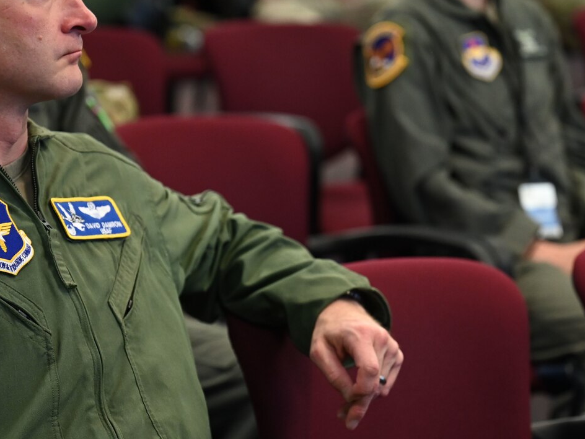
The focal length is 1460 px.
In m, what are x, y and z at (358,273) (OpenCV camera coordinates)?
(0.09, 0.07, 1.91)

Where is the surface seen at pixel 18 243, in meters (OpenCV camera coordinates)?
(-0.30, 0.03, 1.57)

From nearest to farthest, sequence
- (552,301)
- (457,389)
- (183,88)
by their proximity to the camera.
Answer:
1. (457,389)
2. (552,301)
3. (183,88)

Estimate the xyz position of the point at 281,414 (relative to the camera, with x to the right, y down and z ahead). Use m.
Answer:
(-0.01, 0.25, 1.85)

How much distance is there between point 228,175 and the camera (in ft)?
9.32

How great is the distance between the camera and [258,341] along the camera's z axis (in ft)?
6.14

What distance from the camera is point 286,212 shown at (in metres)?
2.89

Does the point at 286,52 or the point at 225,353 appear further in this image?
the point at 286,52

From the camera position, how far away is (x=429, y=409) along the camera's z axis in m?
1.93

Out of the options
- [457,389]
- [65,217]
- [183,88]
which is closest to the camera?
[65,217]

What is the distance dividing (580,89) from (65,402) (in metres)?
5.21

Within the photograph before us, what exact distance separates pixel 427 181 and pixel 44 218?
1.38m

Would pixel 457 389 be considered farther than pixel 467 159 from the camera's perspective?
No

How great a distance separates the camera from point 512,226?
2863 mm

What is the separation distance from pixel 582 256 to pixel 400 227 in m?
0.67

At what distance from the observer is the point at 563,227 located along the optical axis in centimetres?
304

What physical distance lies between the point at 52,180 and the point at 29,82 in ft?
0.44

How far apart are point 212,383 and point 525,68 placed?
1260 millimetres

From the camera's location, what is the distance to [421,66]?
297 cm

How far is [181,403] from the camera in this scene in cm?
165

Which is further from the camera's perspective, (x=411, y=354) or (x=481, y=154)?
(x=481, y=154)

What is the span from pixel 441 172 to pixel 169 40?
7.80 ft

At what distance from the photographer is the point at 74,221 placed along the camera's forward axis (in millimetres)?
1655
